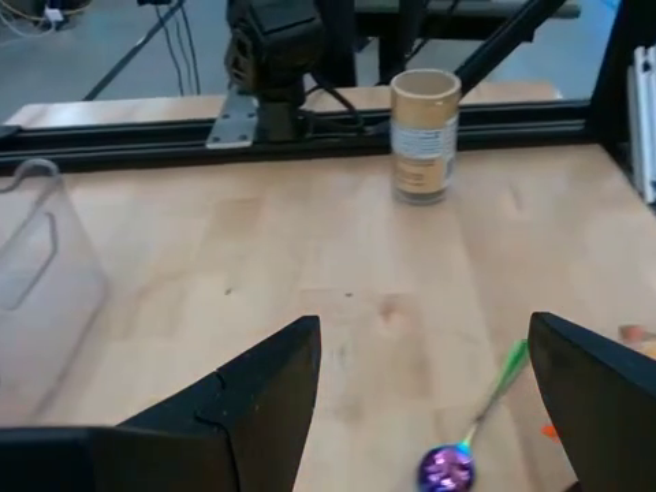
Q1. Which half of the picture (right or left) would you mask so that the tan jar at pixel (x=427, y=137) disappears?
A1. Right

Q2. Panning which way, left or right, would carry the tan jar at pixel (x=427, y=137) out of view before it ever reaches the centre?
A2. Left

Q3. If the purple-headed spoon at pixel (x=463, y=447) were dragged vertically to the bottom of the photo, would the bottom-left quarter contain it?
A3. No

